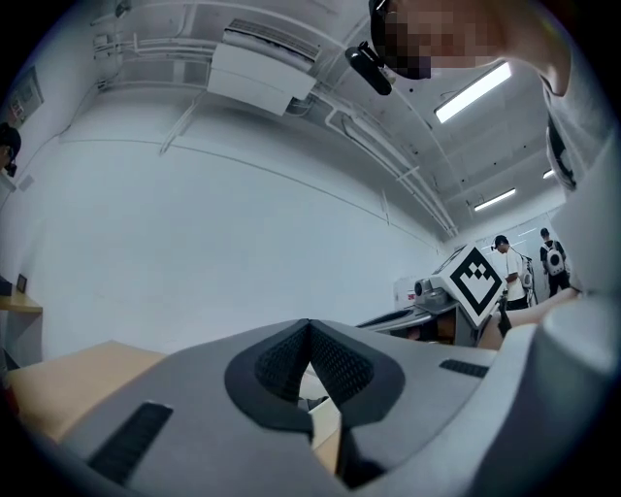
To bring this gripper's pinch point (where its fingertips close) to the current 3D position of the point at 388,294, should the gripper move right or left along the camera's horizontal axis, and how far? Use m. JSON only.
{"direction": "right", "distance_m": 0.909}

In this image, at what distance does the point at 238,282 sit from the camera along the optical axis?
2.712 feet

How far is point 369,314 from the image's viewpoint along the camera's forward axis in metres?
1.295

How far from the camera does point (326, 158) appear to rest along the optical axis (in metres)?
1.729

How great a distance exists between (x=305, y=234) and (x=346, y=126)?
1341 millimetres

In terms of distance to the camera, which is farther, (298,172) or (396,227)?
(396,227)

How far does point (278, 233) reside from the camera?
1.073 m

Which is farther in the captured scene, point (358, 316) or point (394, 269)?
point (394, 269)

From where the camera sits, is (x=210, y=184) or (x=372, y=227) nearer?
(x=210, y=184)

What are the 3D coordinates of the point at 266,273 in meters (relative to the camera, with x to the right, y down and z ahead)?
(-0.283, 0.171, 0.934)

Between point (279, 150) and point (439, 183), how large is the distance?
4299 mm

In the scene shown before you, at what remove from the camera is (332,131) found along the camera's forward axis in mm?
1798

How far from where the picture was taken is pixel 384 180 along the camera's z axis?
2533 millimetres

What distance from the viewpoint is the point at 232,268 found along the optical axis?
835 mm

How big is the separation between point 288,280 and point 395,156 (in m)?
2.010

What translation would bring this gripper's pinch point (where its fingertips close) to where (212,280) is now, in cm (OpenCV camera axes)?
(-57.4, 13.8, 64.2)

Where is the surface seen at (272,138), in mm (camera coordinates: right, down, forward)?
(-405, -1188, 1358)

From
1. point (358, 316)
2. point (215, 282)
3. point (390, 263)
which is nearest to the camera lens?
point (215, 282)

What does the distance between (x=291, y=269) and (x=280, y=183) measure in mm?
752

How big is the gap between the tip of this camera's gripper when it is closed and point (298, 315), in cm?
94.1

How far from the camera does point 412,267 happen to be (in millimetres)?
2076

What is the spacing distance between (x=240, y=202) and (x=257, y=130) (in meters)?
0.991

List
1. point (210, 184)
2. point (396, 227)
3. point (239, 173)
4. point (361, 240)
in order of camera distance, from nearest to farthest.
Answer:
point (210, 184), point (239, 173), point (361, 240), point (396, 227)

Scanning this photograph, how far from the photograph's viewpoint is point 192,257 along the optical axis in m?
0.727

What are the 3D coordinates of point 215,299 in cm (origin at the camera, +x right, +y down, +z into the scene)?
(-53.4, 29.9, 73.1)

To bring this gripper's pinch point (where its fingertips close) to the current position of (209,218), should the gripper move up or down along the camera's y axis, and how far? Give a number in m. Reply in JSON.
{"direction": "up", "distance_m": 0.238}

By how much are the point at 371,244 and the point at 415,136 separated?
2.542 metres
